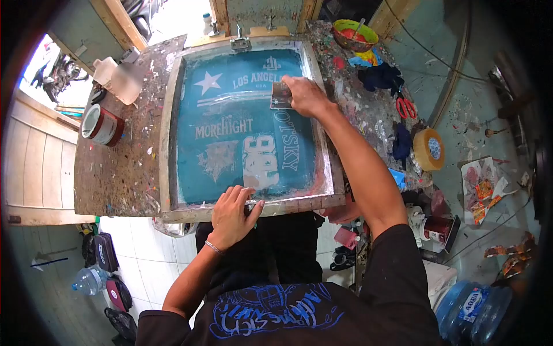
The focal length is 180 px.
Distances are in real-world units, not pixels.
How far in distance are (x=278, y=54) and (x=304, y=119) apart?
262 mm

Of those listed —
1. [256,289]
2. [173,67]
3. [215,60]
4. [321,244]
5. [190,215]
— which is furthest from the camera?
[321,244]

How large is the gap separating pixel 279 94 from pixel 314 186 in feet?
0.792

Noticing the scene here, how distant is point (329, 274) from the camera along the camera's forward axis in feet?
3.321

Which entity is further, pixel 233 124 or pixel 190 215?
pixel 233 124

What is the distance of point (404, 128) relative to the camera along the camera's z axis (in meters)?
0.453

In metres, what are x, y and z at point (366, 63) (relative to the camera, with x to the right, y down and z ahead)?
(0.338, -0.424, 0.490)

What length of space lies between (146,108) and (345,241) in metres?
1.099

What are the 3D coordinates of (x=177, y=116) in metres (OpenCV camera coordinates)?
(-0.284, -0.179, 0.435)

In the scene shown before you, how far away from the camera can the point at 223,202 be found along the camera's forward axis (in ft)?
1.177

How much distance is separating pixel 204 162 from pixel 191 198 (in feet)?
0.323

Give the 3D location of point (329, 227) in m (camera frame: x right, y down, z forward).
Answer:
(0.342, 0.305, 1.055)

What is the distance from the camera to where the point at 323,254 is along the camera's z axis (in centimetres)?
103.6

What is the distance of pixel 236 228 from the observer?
1.121 feet

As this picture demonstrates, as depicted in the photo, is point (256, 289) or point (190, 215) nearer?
point (256, 289)

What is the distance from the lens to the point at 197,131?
1.443ft

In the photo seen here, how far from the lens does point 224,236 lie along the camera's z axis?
33.8cm

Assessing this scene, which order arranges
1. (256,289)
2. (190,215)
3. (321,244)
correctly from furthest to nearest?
(321,244)
(190,215)
(256,289)

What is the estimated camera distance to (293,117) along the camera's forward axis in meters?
0.461

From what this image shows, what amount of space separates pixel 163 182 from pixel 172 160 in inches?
2.46

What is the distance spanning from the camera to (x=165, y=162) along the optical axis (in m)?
0.387

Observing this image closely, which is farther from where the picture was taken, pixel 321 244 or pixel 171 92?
pixel 321 244

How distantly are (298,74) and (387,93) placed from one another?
336mm
